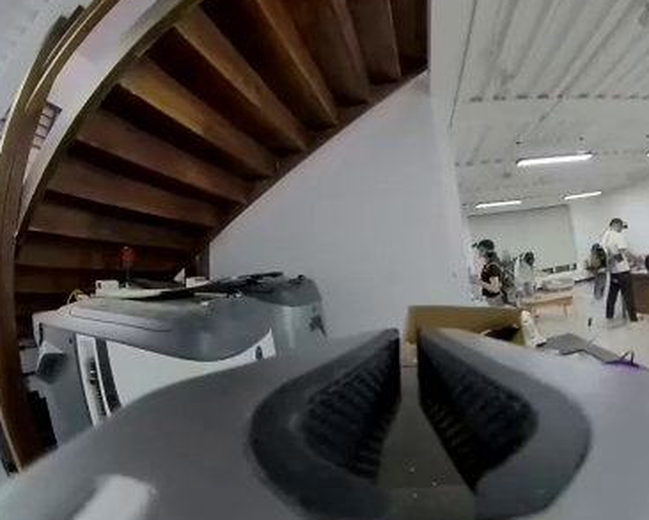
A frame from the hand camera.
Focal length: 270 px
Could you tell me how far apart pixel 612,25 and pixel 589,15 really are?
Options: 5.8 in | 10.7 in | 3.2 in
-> 10.7 in
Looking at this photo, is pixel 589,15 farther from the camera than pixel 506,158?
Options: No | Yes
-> No
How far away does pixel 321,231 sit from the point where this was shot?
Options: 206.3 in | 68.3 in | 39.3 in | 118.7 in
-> 68.3 in
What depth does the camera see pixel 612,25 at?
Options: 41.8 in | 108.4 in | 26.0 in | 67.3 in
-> 26.0 in
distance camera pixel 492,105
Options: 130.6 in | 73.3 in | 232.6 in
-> 73.3 in
